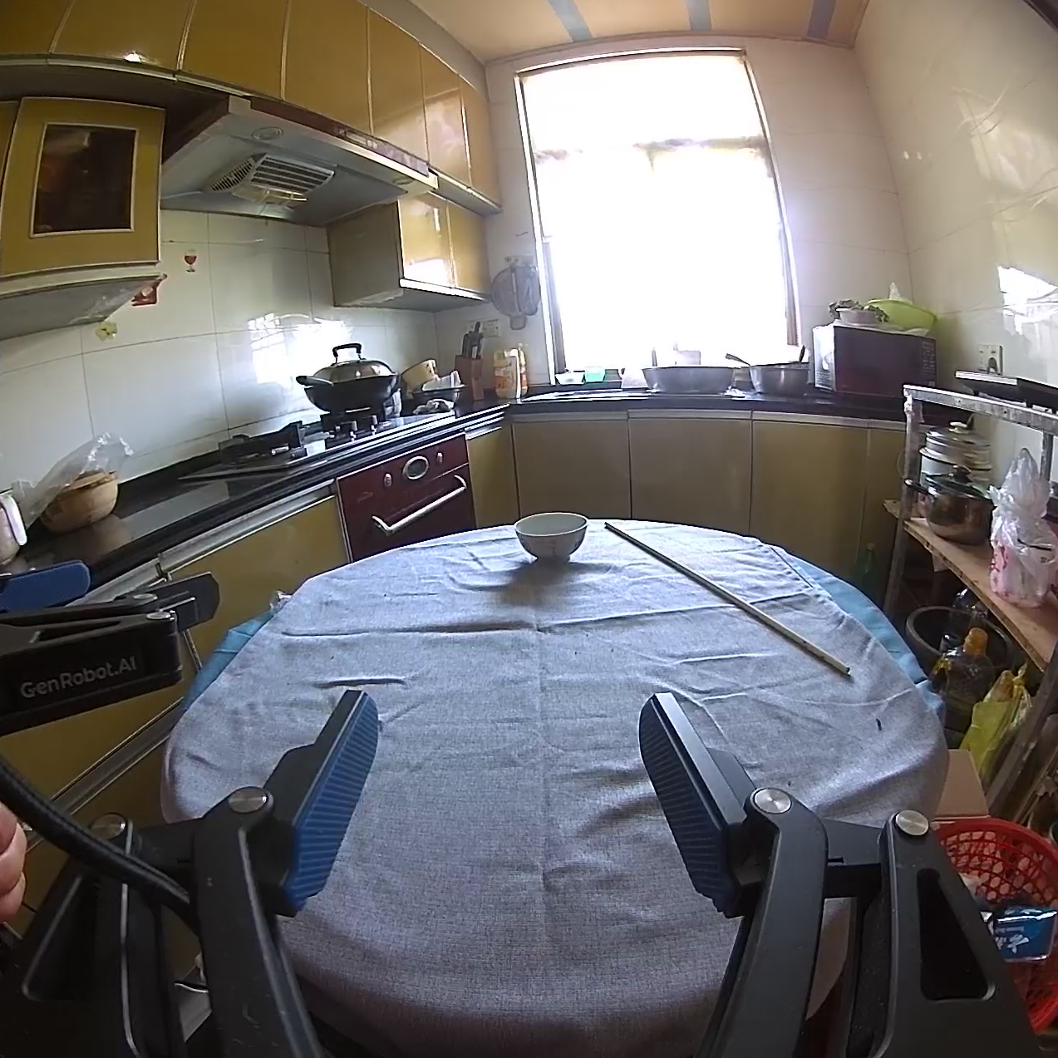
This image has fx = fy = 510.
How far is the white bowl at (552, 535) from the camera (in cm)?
76.5
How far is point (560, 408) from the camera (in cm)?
173.1
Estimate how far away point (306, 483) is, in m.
0.910
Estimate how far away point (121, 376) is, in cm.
94.8
